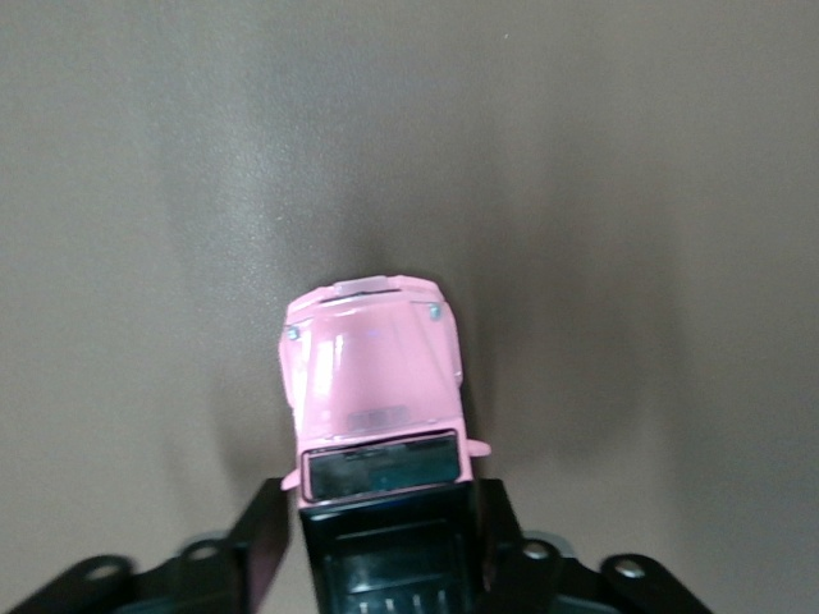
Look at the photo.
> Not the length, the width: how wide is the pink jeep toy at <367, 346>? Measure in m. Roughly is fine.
around 0.05 metres
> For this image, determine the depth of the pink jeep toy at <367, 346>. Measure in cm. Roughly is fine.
around 13 centimetres
